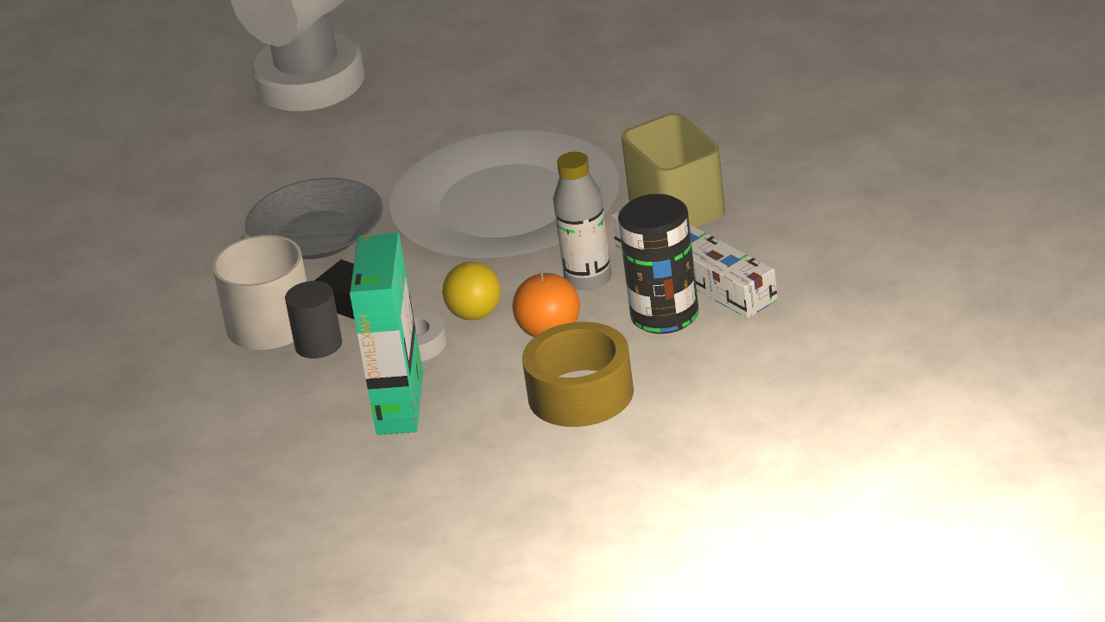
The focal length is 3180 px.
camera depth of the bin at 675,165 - 3.25 m.
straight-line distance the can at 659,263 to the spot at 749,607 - 0.42 m.
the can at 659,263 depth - 2.99 m.
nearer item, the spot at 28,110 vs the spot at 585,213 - The spot at 585,213.
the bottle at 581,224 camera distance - 3.07 m.
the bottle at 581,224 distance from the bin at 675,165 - 0.22 m.
